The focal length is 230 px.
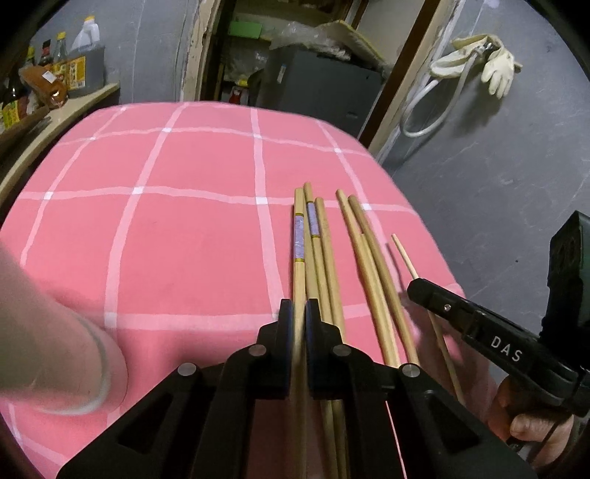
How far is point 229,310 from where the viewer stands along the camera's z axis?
0.408 feet

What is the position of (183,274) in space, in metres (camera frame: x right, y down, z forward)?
(-0.069, 0.016, 0.126)

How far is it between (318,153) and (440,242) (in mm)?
641

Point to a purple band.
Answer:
[299, 240]

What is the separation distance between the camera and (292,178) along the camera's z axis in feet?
0.701

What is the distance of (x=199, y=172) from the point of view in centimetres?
17.8

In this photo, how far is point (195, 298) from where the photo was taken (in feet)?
0.398

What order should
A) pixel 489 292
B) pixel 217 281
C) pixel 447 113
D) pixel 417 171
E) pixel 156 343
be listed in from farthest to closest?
pixel 417 171 > pixel 447 113 > pixel 489 292 > pixel 217 281 > pixel 156 343

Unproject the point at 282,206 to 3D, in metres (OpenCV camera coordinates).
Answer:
(-0.012, -0.036, 0.188)

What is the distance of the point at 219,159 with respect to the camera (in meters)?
0.196

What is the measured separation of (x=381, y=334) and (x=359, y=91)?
1.179 m

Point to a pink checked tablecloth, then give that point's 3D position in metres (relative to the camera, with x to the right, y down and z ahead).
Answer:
(184, 236), at (-0.076, -0.008, 0.141)

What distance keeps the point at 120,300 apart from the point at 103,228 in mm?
58

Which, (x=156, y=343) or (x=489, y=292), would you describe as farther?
(x=489, y=292)

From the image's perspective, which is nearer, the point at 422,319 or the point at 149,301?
the point at 149,301

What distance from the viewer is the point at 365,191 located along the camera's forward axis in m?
0.237

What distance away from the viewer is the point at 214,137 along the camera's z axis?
0.213m

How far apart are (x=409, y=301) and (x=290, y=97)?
1.019m

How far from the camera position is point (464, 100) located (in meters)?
0.485
